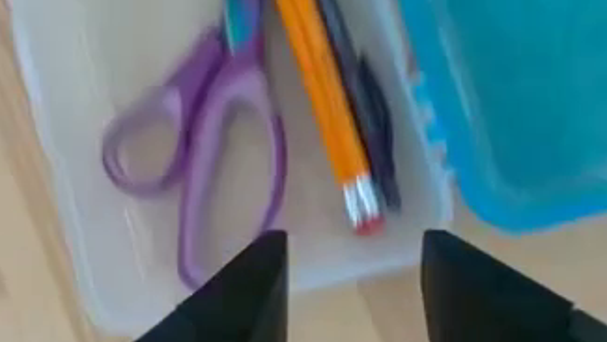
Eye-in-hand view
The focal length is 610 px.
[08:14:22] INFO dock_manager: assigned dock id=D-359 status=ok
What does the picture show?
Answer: A gripper's dark fingers are over a pale bin holding scissors, a pencil and dark pen-like items, with a blue container beside it on a wooden surface.
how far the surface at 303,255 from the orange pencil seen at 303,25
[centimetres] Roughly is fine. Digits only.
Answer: 9
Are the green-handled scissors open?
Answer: The scissors' handles are purple, not green.
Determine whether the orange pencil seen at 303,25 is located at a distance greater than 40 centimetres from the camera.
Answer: No
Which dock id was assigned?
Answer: D-359
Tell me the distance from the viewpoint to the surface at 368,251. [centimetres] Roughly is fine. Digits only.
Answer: 23
